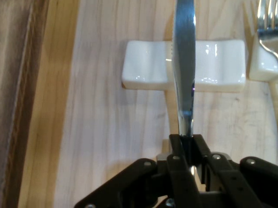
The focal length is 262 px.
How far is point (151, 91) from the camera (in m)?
0.255
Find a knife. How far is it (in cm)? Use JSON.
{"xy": [184, 65], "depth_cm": 16.2}
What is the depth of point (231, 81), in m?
0.230
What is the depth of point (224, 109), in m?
0.238
